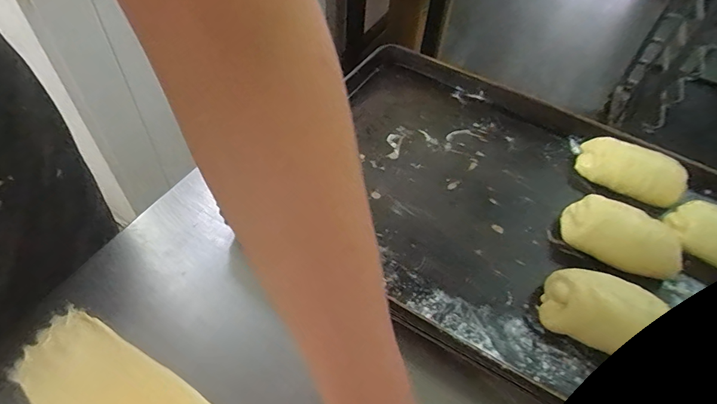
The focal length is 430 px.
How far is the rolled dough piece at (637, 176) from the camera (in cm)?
55.9
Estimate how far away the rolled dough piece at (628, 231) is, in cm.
48.7
